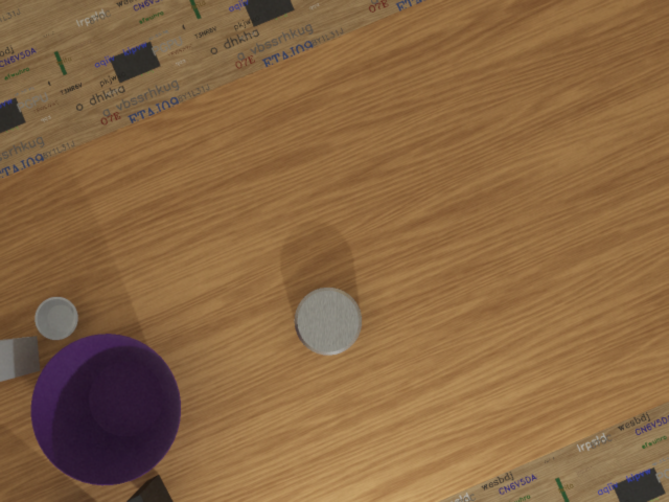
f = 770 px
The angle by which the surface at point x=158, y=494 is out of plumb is 0 deg.
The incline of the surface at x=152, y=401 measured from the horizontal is 0 deg.
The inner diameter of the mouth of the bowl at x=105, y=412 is 17.4 cm.
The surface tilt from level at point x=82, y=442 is 63 deg.
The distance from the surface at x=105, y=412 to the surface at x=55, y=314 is 14.2 cm.
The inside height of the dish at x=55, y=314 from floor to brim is 1.4 cm.
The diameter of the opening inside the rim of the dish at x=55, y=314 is 4.9 cm.
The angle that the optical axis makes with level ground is 87 deg.
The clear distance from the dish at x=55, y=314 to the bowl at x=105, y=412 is 4.4 cm.
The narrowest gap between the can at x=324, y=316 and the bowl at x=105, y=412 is 15.8 cm.
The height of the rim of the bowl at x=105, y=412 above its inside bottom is 8.7 cm.
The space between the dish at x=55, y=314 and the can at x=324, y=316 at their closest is 27.7 cm.
